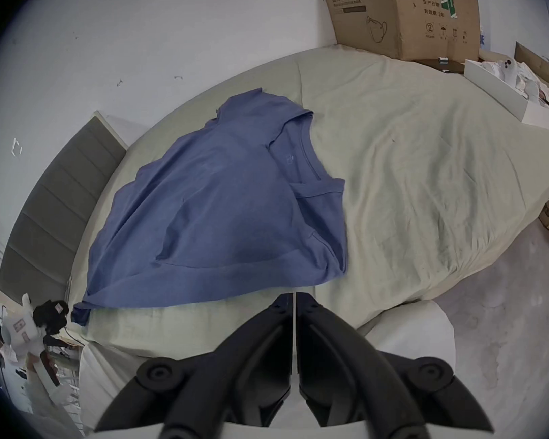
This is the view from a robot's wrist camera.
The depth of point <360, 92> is 12.9 in.
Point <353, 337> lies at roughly 2.4 in from the camera.
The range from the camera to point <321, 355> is 2.6 in.
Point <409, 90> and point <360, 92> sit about 4.7 in from each other.
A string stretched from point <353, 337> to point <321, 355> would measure 0.6 in.
